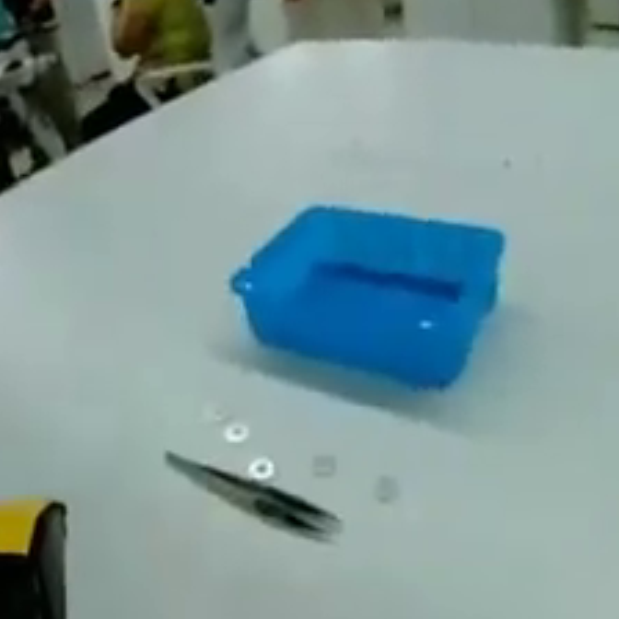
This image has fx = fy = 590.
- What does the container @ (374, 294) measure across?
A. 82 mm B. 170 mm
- B
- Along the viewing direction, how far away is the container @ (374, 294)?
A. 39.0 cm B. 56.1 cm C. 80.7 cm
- A
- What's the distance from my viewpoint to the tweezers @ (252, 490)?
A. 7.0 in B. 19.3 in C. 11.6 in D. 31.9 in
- C
